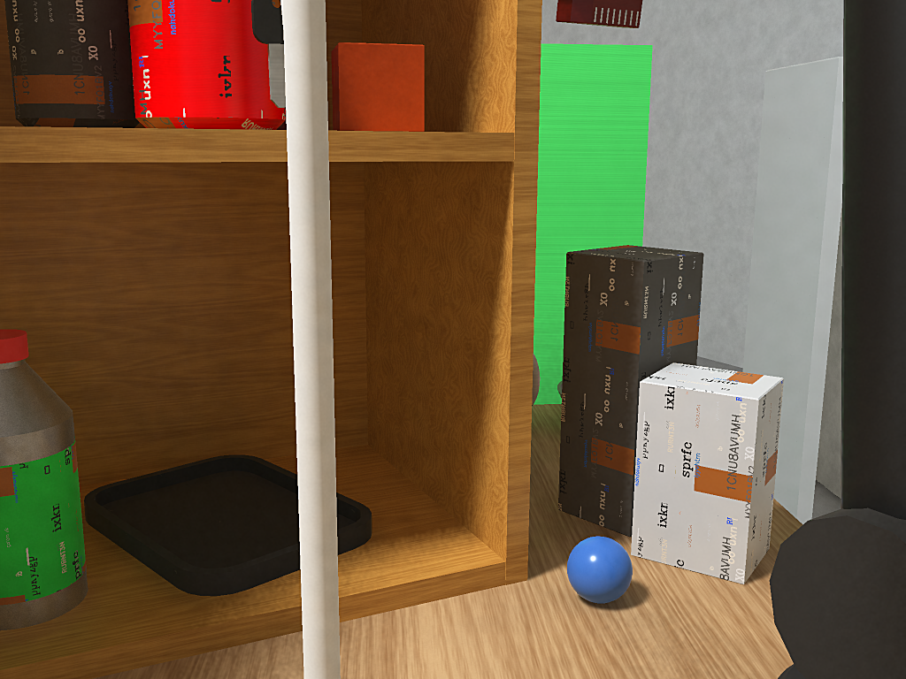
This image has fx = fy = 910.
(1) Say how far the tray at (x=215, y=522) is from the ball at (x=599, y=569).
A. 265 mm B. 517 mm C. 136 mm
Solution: A
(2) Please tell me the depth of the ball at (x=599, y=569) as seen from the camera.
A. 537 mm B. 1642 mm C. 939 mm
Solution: A
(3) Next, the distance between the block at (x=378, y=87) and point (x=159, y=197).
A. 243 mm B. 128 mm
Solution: A
